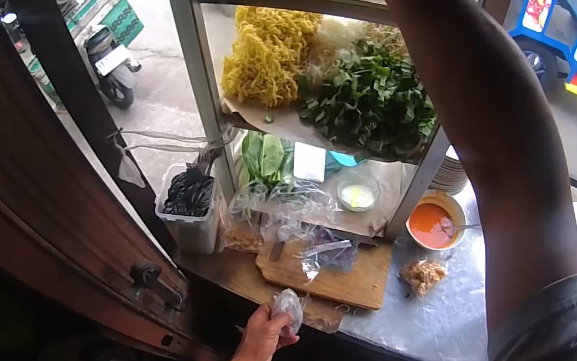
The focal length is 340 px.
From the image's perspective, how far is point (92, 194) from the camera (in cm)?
37.5

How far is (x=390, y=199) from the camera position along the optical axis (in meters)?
0.776

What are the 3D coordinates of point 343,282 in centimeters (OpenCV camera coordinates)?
(11.6, 21.0, 68.1)

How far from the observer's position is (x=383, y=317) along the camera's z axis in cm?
66.0

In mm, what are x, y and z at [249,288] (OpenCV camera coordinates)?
(-80, 227, 693)

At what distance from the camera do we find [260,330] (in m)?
0.498

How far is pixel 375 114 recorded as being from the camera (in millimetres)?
509

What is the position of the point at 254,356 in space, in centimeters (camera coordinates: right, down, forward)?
(-4.6, 26.7, 46.9)

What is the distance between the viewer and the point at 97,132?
0.425 metres

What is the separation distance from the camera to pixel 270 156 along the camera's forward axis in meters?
0.773

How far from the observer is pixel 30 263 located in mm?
187

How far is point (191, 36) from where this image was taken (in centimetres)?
41.5
